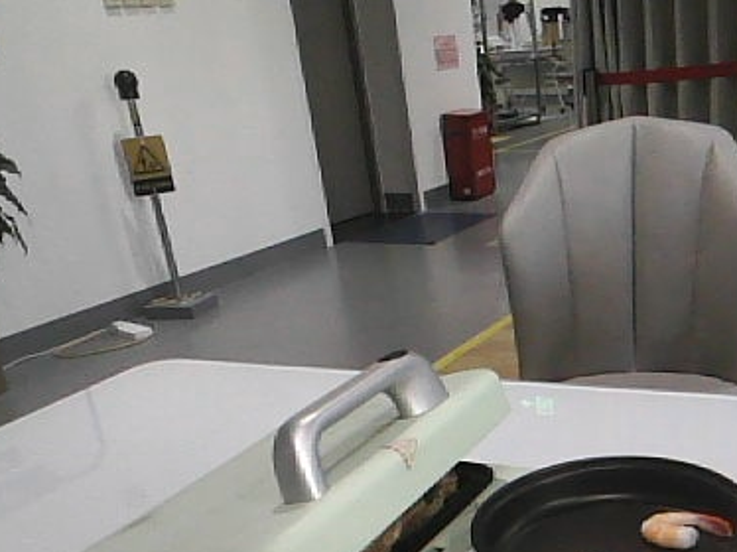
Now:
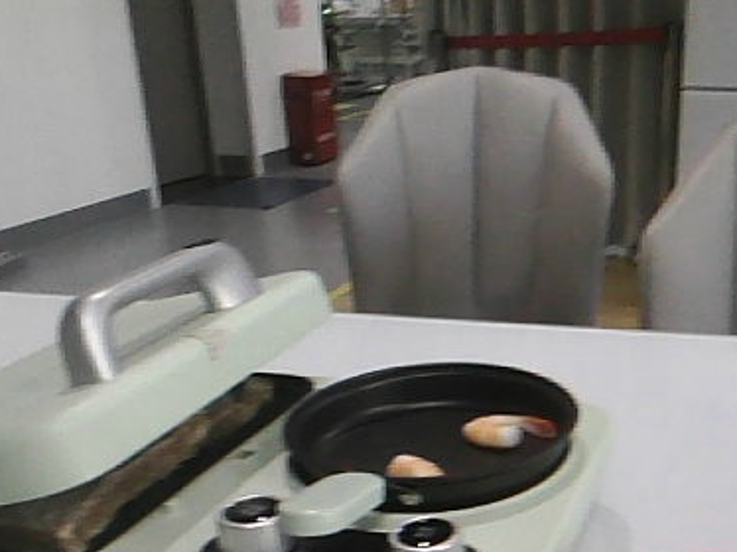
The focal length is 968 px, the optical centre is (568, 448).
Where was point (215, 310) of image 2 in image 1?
[407, 416]
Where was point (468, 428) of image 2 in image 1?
[645, 527]
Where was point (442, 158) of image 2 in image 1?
[600, 207]
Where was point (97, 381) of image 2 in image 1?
[309, 500]
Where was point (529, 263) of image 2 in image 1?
[685, 307]
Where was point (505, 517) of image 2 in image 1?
out of view
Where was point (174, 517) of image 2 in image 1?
out of view
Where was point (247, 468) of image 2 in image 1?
out of view
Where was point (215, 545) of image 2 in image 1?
out of view
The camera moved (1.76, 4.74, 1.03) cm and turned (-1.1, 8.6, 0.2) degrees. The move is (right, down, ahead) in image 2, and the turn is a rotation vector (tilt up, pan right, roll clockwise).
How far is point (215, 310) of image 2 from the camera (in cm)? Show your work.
Same point in image 1: (407, 416)
Lens distortion: small
With the camera's turn undone = (407, 416) rotated by (1.1, -8.6, -0.2) degrees = (252, 397)
Disparity in y = 397 - 310 = 87 px
Pixels from centre = 397 - 448 = -51 px
Depth = (focal length * move down - pixels from centre * move ahead) / disparity = (968 * 4.74 - (-51) * 1.03) / 87 = (4588.32 - (-52.53)) / 87 = 4640.85 / 87 = 53.3 cm
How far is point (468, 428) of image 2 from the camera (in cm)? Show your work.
Same point in image 1: (645, 527)
Lens distortion: small
With the camera's turn undone = (645, 527) rotated by (1.1, -8.6, -0.2) degrees = (500, 508)
Disparity in y = 508 - 428 = 80 px
Pixels from centre = 508 - 448 = 60 px
Depth = (focal length * move down - pixels from centre * move ahead) / disparity = (968 * 4.74 - 60 * 1.03) / 80 = (4588.32 - 61.8) / 80 = 4526.52 / 80 = 56.6 cm
